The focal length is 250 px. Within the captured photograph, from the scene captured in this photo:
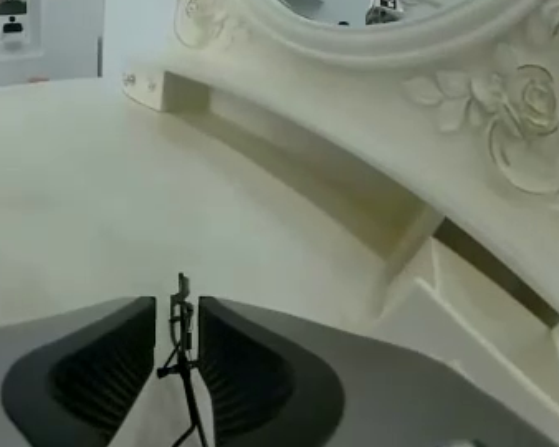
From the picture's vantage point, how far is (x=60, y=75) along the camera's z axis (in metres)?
0.630

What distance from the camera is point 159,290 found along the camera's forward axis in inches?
5.95

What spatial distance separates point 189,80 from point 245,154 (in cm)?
17.6

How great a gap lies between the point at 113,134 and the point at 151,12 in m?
0.498

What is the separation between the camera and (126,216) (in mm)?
182

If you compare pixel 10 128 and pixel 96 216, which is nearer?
pixel 96 216

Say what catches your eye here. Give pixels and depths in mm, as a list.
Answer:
- thin black eyelash curler (184, 370): 126 mm

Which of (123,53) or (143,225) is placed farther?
(123,53)

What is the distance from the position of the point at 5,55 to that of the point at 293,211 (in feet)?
3.982

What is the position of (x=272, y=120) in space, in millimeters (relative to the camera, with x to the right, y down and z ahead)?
(-5, -153, 362)

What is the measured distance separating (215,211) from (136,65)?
34.5cm

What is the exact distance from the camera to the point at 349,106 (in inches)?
12.35

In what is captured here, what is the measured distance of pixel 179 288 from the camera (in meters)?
0.158

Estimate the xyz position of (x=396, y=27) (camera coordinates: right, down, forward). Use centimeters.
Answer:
(14.8, -20.5, 24.0)

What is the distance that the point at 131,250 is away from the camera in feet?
0.531

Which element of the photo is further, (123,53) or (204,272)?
(123,53)

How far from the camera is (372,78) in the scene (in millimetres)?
287

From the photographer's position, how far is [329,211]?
30.3cm
